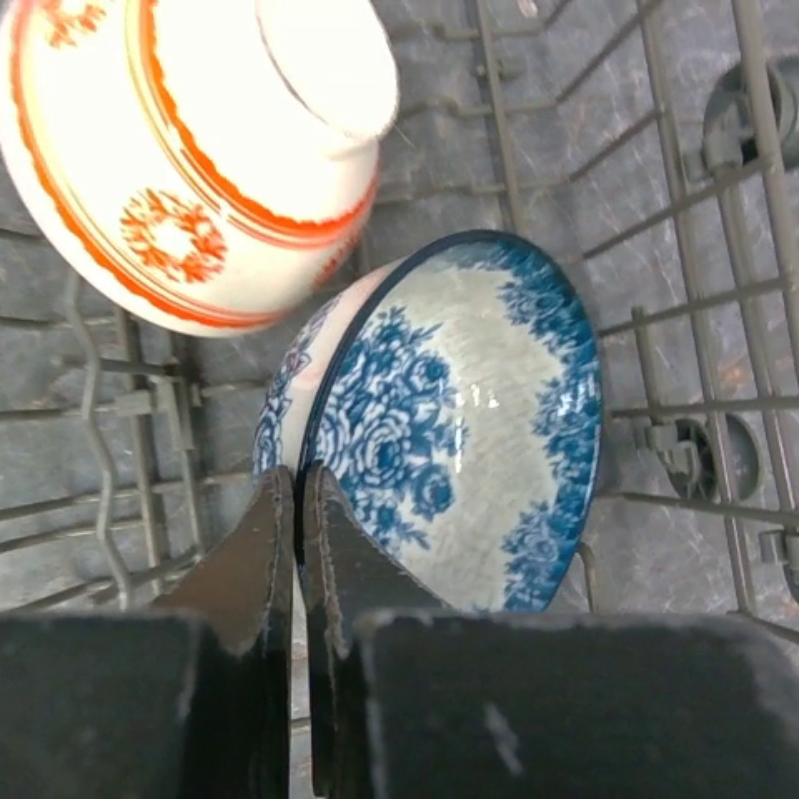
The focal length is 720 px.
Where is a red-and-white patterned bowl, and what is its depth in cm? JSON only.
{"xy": [175, 167], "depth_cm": 16.1}
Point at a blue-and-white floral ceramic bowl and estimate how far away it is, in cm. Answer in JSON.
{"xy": [456, 418], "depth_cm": 19.8}
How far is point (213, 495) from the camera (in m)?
0.241
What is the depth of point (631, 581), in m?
0.256
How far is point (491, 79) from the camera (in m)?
0.259
